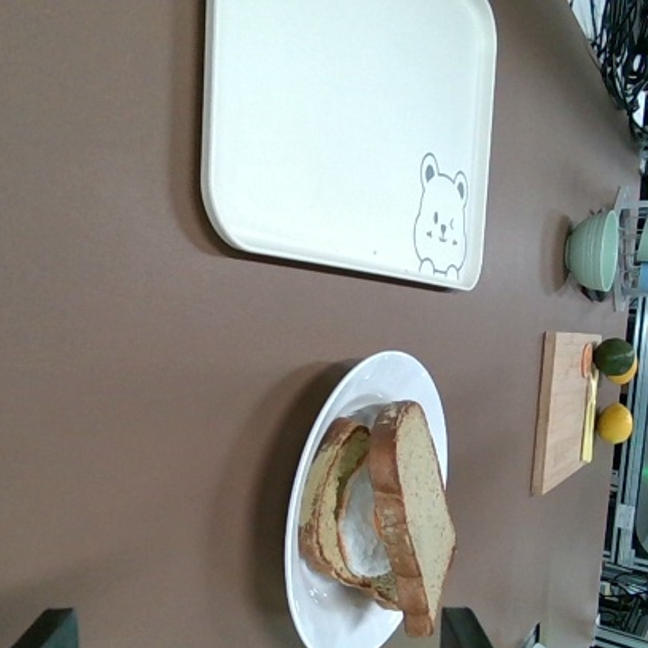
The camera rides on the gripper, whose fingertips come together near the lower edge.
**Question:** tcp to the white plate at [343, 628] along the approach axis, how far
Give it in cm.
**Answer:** 25.9

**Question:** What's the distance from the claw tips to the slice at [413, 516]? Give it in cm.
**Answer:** 25.4

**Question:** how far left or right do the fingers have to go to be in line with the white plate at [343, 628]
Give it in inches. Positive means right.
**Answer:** +1.6

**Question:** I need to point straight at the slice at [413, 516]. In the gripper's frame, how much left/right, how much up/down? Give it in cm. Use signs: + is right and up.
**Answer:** +8.4, -4.2

